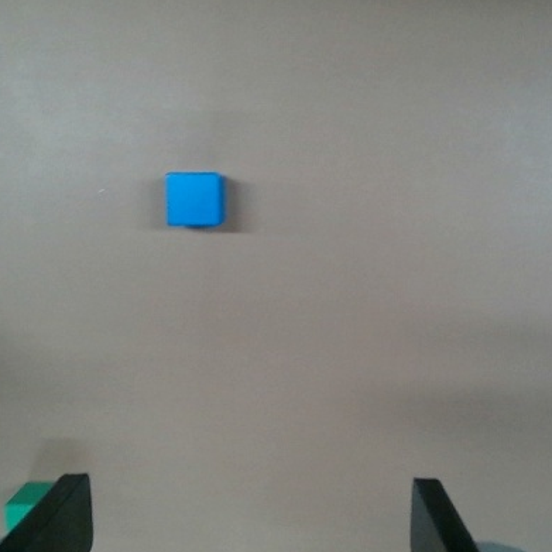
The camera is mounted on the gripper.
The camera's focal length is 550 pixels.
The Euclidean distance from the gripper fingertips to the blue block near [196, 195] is 38.2 centimetres.
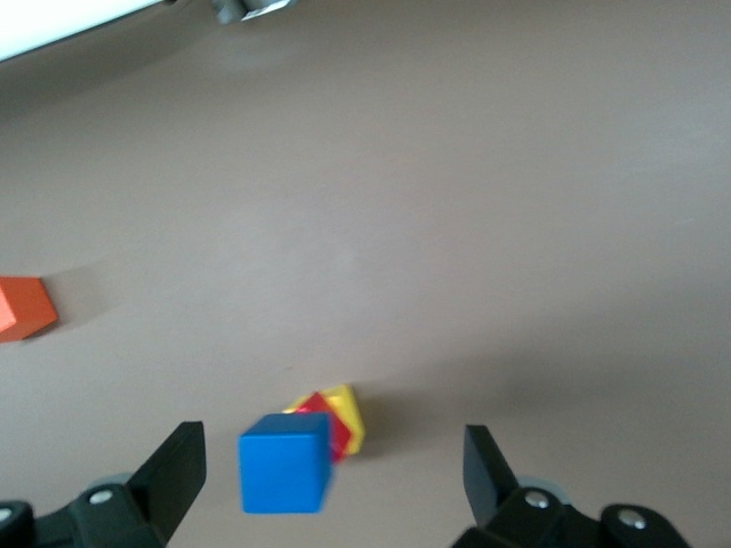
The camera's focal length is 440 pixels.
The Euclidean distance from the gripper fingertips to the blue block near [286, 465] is 11.2 centimetres.
